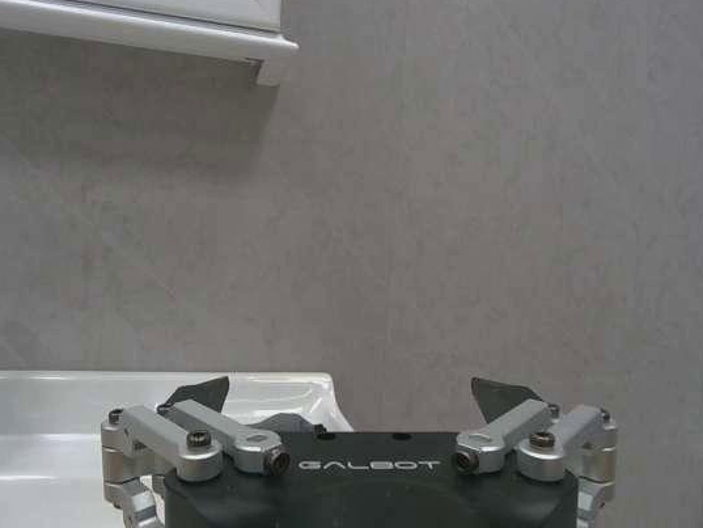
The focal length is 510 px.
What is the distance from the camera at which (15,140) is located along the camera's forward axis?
56.1 cm

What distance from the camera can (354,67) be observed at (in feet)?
2.202

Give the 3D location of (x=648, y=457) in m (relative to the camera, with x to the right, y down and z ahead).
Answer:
(0.481, 0.315, 0.843)

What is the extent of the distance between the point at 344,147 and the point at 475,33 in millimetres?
250

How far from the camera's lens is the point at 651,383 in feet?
2.742

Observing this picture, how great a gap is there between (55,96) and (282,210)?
0.960ft

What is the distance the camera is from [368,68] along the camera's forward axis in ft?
2.221

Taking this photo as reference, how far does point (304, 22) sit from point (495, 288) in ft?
1.464

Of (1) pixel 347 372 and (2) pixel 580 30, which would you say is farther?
(2) pixel 580 30

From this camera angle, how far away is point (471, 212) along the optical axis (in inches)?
28.77

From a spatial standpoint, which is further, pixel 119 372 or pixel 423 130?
pixel 423 130

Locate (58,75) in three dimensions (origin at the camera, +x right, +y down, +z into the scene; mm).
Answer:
(-337, -217, 570)

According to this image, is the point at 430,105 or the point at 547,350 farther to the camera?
the point at 547,350

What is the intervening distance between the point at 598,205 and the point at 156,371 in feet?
2.216

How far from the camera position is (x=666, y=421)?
2.785 feet

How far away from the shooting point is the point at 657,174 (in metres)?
0.817

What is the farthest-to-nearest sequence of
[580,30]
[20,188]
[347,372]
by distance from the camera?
[580,30] > [347,372] > [20,188]

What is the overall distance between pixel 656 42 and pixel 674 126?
13.1 cm

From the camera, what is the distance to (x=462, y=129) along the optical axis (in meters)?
0.720

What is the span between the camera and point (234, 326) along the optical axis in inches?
25.38

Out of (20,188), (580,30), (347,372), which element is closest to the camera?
(20,188)

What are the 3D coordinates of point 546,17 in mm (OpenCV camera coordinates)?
(279, -354, 747)

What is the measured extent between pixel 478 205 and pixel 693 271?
1.316 ft
